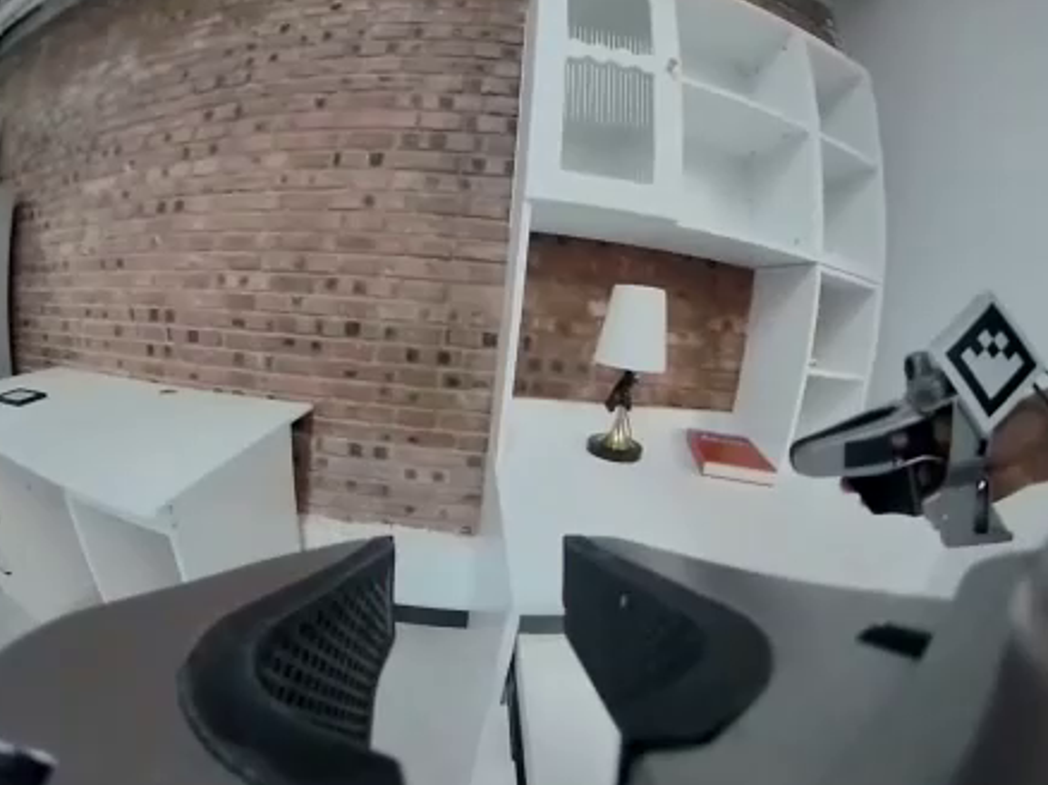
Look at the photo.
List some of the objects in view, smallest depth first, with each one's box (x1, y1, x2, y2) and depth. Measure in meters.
1. white desk: [498, 400, 945, 613], 0.629 m
2. table lamp: [586, 285, 665, 462], 0.707 m
3. red book: [687, 428, 778, 486], 0.721 m
4. white shelf cabinet: [675, 81, 818, 266], 0.832 m

